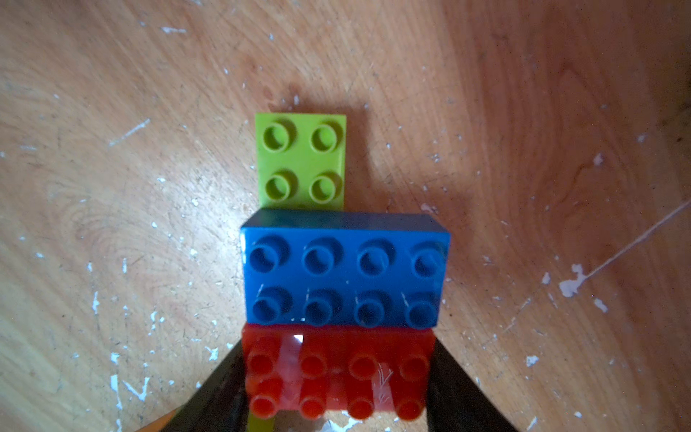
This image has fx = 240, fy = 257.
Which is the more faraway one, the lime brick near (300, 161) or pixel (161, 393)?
Pixel (161, 393) is the more distant one.
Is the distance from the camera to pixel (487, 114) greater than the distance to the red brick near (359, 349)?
yes
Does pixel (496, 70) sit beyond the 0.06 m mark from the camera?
yes
